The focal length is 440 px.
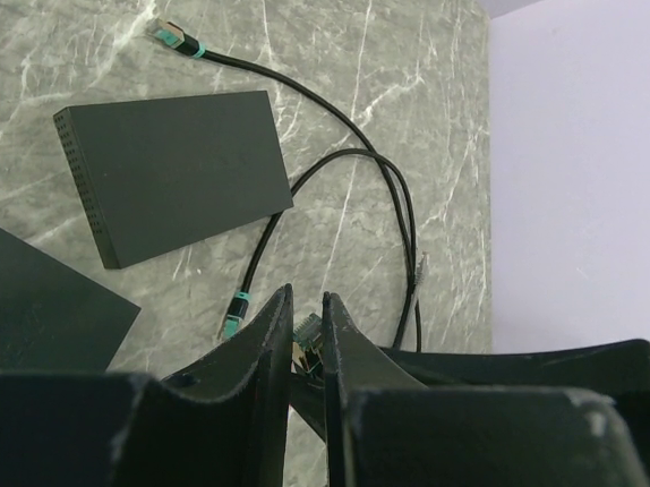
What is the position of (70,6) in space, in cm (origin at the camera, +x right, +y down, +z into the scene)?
(-16.0, -14.9, 27.8)

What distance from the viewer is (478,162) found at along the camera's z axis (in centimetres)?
74.6

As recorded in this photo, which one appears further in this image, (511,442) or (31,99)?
(31,99)

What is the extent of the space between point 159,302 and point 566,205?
0.662 meters

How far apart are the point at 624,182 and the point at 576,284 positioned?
0.172 m

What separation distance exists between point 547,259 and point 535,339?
13.7 centimetres

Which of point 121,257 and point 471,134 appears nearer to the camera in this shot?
point 121,257

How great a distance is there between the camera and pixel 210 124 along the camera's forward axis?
324mm

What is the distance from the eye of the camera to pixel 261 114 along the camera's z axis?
14.14 inches

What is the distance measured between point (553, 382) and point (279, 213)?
291 mm

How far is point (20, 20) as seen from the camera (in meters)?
0.258

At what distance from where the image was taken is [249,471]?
67mm

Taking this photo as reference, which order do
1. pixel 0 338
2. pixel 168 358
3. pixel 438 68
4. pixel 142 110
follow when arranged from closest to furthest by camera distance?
pixel 0 338
pixel 142 110
pixel 168 358
pixel 438 68

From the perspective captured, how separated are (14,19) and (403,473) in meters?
0.326

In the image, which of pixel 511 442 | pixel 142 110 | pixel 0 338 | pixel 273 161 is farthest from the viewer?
pixel 273 161

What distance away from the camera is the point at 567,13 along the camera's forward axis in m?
0.732

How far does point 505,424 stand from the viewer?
0.032m

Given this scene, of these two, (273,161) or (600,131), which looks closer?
(273,161)

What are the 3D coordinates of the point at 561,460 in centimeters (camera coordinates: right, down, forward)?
(1.6, 1.5, 3.0)

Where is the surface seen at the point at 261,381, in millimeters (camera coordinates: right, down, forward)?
(-11, 24, 78)

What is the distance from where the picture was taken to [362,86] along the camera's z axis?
0.506 m

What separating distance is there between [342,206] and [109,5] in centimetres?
27.1

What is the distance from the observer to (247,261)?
378mm
